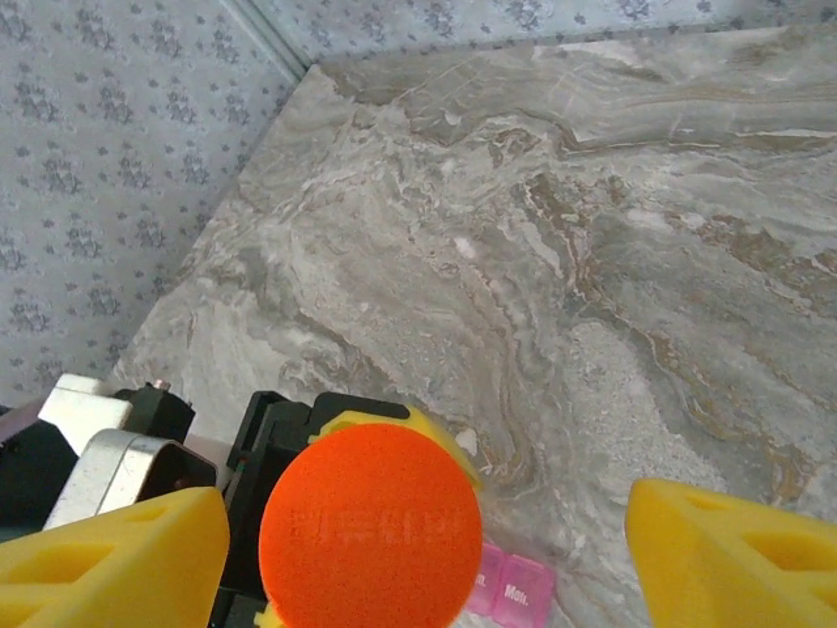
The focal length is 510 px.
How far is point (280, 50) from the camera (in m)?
0.799
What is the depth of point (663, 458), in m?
0.317
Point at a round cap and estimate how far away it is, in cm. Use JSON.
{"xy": [370, 539], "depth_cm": 10.7}
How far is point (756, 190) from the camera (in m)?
0.362
